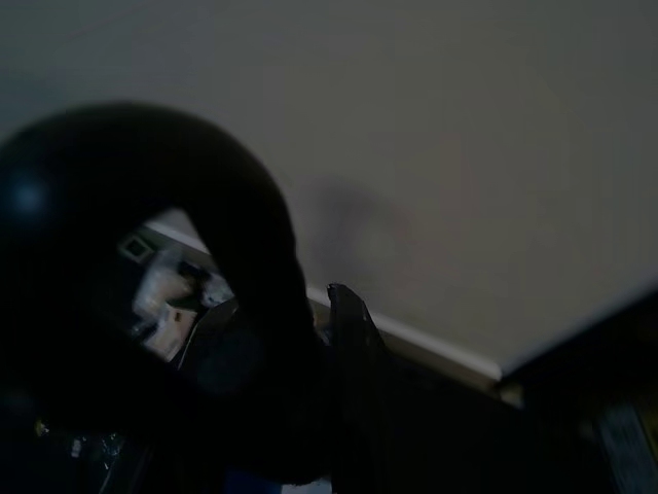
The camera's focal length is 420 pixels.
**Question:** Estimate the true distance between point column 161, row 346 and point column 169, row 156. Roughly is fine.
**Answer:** Around 65 cm, point to point.

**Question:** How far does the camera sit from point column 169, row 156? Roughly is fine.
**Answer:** 6 cm.

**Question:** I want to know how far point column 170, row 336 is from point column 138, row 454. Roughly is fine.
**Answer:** Straight line: 63 cm.

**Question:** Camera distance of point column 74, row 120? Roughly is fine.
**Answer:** Roughly 7 cm.

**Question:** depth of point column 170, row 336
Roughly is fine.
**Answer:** Close to 64 cm.

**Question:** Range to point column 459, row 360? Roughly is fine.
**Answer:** Looks like 65 cm.

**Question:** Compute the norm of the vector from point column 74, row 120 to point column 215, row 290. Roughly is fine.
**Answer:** Close to 62 cm.

